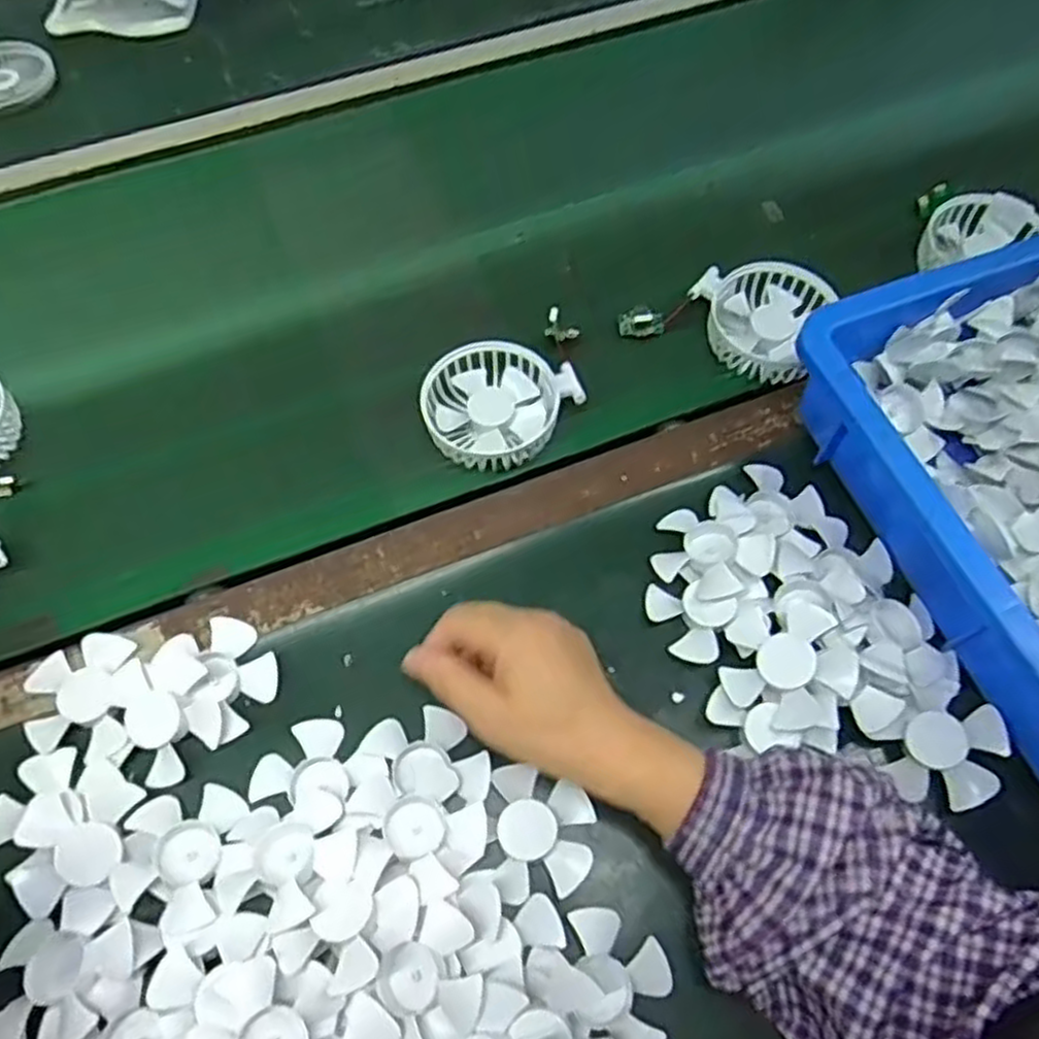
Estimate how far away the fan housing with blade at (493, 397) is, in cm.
53.4
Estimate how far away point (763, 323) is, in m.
0.550
